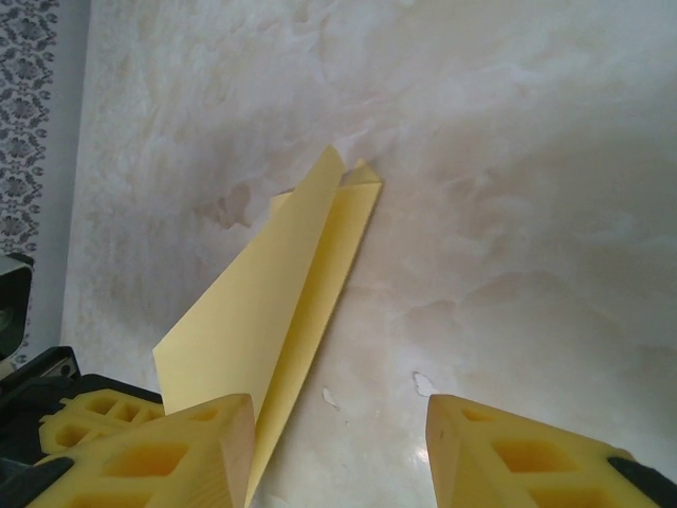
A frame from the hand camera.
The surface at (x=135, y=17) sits 17.1 inches from the camera.
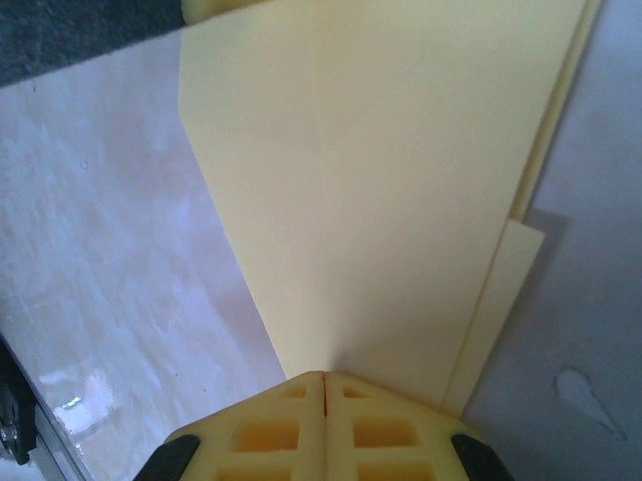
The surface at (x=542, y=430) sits 2.6 inches from the camera.
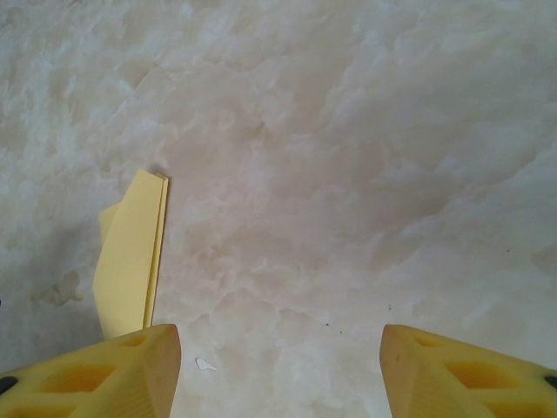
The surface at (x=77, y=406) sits 2.2 inches from the camera.
